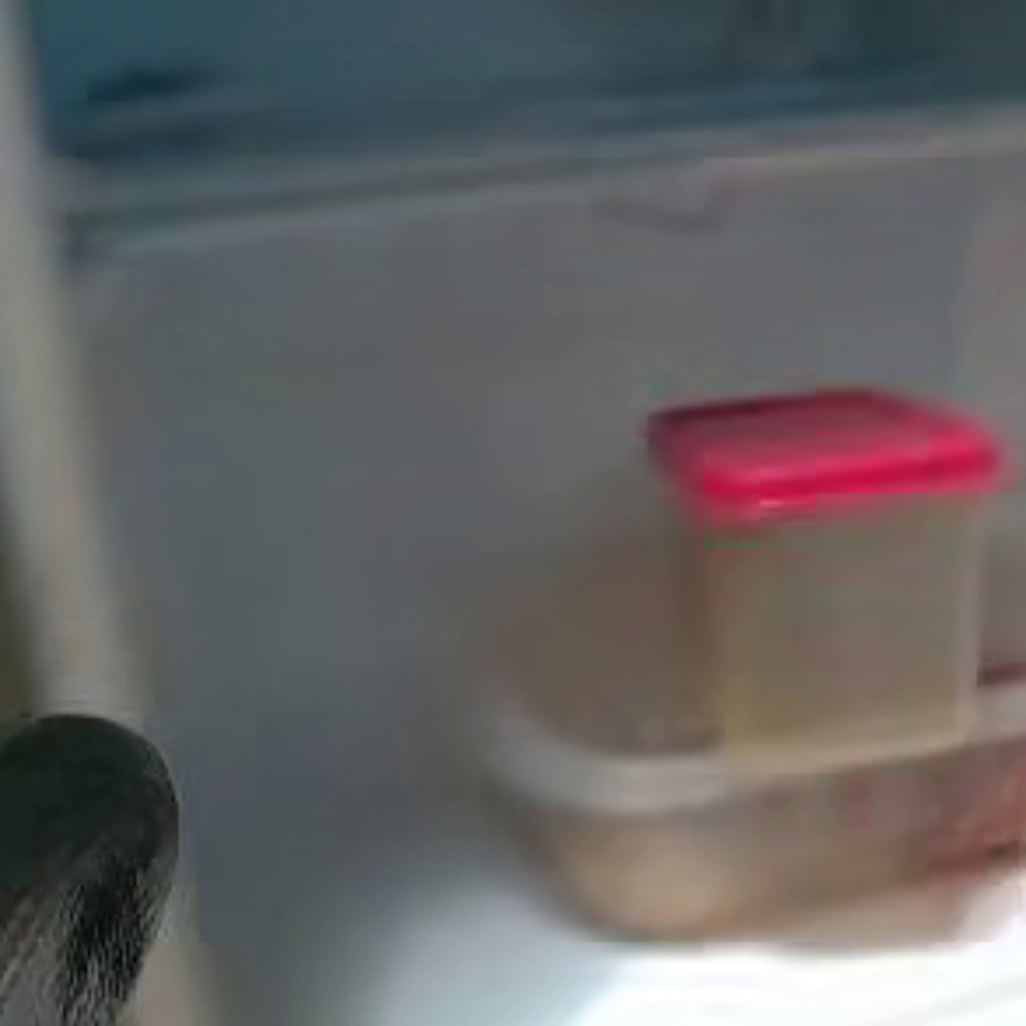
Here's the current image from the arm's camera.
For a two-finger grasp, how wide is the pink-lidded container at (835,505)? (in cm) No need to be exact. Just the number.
6

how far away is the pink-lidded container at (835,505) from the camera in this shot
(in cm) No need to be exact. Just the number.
30

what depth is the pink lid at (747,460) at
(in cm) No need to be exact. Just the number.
30

